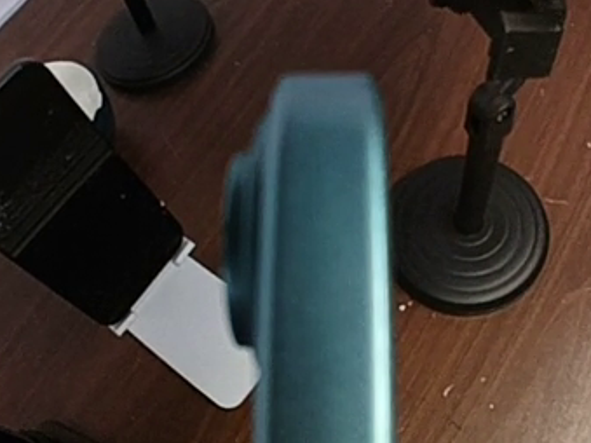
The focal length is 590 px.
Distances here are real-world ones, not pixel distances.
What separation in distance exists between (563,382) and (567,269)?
76 millimetres

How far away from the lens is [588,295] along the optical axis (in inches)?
13.70

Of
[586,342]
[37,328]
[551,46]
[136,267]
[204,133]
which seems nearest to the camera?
[551,46]

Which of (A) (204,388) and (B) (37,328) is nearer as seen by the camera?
(A) (204,388)

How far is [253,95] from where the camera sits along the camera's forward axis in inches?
18.22

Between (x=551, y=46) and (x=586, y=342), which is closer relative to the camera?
(x=551, y=46)

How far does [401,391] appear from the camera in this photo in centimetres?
34.4

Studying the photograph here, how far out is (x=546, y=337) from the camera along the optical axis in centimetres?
34.2

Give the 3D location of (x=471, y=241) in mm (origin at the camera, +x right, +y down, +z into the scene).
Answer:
(112, 14, 364)

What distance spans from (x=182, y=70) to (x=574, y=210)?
1.077 ft

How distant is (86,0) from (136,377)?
397 millimetres

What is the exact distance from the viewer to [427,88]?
439 millimetres

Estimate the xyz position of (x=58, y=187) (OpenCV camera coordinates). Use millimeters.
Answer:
(-107, -14, 250)

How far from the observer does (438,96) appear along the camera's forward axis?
43.4 centimetres

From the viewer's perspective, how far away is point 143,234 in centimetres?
30.3

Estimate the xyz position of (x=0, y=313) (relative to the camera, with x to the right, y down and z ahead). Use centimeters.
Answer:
(-22.7, 7.4, 41.3)

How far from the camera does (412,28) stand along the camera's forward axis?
0.469 metres

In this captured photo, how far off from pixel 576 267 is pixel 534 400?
0.306ft

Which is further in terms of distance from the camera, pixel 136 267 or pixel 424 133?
pixel 424 133

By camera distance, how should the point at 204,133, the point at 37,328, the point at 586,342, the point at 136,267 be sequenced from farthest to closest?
the point at 204,133 → the point at 37,328 → the point at 586,342 → the point at 136,267

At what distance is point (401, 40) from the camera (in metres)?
0.465

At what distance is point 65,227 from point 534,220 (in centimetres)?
28.4

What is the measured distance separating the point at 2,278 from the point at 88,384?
0.121m
